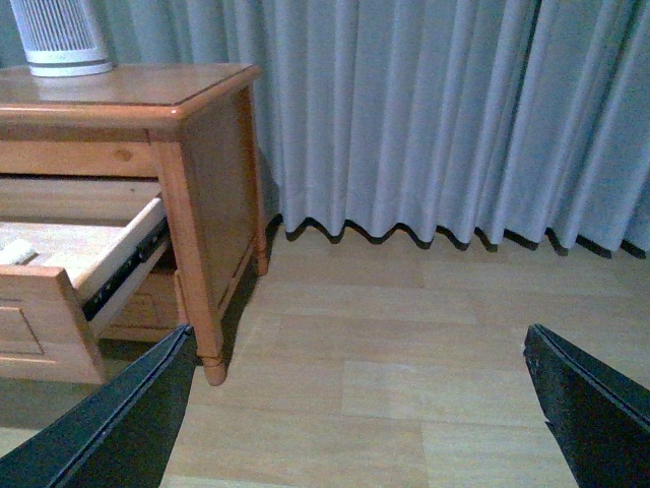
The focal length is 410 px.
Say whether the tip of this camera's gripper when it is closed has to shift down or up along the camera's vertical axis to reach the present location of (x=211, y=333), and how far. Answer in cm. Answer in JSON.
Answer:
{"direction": "down", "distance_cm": 11.0}

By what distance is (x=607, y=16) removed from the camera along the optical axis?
2.712 feet

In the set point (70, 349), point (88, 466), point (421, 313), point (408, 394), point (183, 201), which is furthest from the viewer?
point (421, 313)

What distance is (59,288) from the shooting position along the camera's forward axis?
33.2 cm

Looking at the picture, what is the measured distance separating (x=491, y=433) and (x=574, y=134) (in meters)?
0.73

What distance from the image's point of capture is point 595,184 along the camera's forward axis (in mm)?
1065

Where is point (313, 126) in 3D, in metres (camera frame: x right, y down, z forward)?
(-0.030, -0.308, 1.019)

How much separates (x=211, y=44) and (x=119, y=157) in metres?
0.57

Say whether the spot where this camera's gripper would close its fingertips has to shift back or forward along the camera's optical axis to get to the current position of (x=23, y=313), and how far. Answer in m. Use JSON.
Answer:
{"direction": "forward", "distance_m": 0.249}

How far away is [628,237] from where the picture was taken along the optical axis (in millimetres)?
1118

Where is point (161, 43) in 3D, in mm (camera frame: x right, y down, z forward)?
(-383, -483, 941)

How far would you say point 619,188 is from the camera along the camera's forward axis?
1.02 meters

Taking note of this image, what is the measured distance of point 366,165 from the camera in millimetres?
1078

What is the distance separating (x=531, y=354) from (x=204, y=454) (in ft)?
2.16

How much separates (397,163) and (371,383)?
57.6 centimetres

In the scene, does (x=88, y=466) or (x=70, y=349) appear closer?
(x=88, y=466)

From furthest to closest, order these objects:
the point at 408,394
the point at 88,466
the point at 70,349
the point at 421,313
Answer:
the point at 421,313, the point at 408,394, the point at 70,349, the point at 88,466

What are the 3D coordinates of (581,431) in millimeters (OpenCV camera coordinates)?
(52, 37, 82)

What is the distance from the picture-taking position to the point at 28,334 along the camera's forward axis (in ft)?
1.19

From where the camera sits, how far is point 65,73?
0.68m

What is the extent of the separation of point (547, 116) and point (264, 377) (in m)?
0.90

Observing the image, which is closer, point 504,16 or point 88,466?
point 88,466

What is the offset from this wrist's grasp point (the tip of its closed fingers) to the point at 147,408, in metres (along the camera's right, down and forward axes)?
(-0.042, 0.008, -0.023)

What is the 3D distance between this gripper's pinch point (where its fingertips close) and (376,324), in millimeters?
816

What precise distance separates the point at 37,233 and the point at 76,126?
17.6 centimetres

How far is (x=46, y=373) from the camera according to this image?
387 mm
